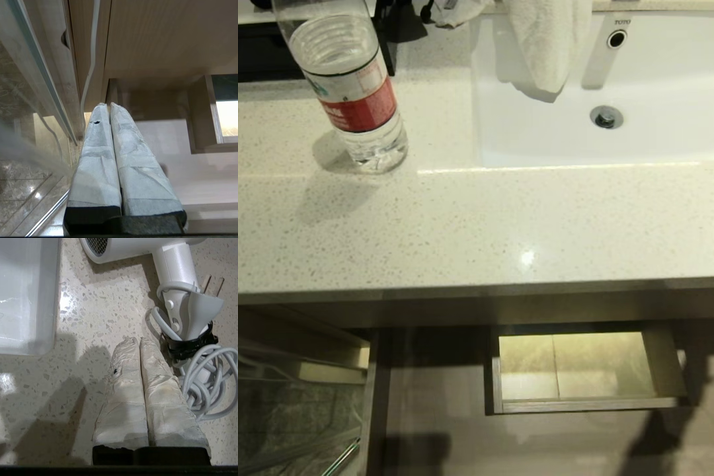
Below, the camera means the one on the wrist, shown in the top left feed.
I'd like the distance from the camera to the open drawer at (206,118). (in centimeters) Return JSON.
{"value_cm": 51.9}
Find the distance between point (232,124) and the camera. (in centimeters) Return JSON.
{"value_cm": 62.7}
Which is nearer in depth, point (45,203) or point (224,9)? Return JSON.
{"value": "point (224,9)"}
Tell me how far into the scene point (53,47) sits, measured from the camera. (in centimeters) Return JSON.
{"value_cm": 25.7}
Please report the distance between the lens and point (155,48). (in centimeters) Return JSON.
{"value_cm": 35.7}
